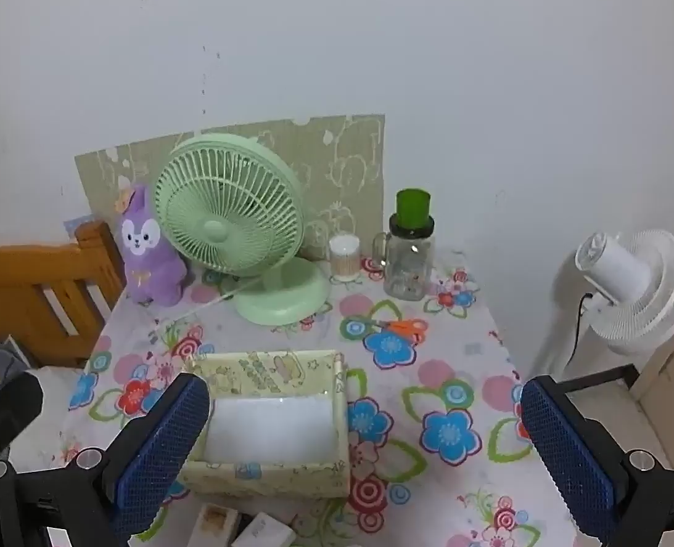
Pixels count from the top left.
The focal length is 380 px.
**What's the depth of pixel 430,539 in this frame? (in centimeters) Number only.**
33.1

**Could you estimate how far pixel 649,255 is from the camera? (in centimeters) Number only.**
60.5

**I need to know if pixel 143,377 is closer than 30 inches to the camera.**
yes

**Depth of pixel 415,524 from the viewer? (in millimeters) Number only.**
348

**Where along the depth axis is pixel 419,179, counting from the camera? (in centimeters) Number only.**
66.6

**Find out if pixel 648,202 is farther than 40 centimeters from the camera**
yes

